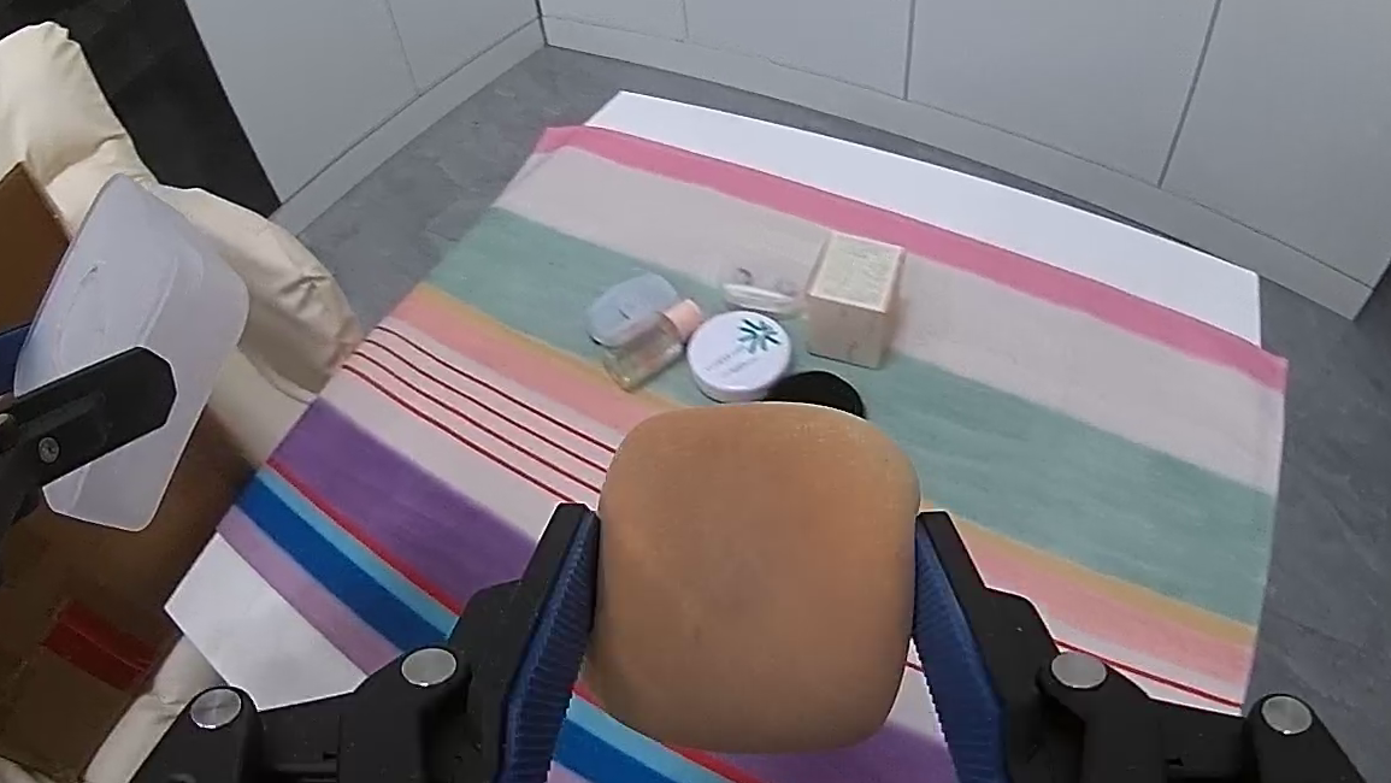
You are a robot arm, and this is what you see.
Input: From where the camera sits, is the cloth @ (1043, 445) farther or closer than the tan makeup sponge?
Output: farther
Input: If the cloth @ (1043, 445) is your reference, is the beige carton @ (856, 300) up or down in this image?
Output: up
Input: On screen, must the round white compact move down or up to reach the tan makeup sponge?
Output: down
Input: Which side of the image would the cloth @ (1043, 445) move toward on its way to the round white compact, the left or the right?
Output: left
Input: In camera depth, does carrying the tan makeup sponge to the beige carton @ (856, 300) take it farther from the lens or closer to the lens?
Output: farther
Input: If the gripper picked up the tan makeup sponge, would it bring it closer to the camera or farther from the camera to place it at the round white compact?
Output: farther
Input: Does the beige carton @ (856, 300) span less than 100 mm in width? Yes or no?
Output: Yes
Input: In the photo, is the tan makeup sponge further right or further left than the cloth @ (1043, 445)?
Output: left
